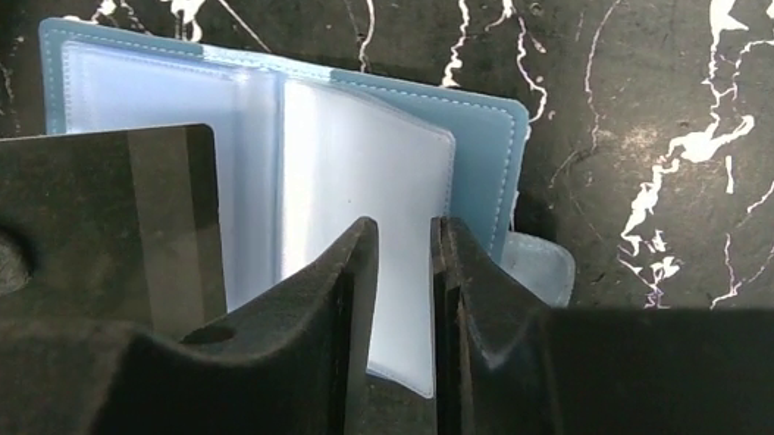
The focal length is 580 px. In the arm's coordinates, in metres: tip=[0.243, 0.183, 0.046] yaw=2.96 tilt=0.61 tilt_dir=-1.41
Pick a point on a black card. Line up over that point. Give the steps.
Black card: at (88, 225)
Going straight down, the gripper lands at: (424, 191)
Gap right in the image ≈ -0.069 m
Gap up in the image ≈ 0.005 m (measured parallel to the ground, though from here the point appears below the landing spot)
Image right, in the arm's axes = (cos(yaw), sin(yaw)) = (cos(2.96), sin(2.96)) = (-0.984, 0.181)
Image up, in the arm's axes = (-sin(yaw), cos(yaw)) = (-0.181, -0.984)
Move = gap right × image right + gap up × image up = -0.069 × (-0.984, 0.181) + 0.005 × (-0.181, -0.984) = (0.067, -0.017) m
Target = tip + move = (0.243, 0.183) + (0.067, -0.017) = (0.310, 0.166) m
Length of the move = √(0.067² + (-0.017)²) = 0.069 m
Lined up to begin with (within 0.02 m)? 0.069 ≥ 0.02, so no
